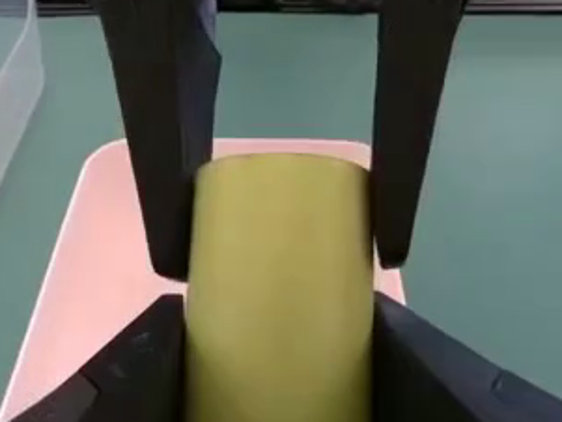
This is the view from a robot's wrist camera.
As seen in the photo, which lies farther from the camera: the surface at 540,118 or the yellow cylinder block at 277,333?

surface at 540,118

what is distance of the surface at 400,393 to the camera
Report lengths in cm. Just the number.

8.3

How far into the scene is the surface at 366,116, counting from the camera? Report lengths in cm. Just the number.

43.0

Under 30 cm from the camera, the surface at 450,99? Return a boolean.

False

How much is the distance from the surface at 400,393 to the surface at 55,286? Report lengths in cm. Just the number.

16.4

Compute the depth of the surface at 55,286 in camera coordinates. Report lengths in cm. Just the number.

21.4

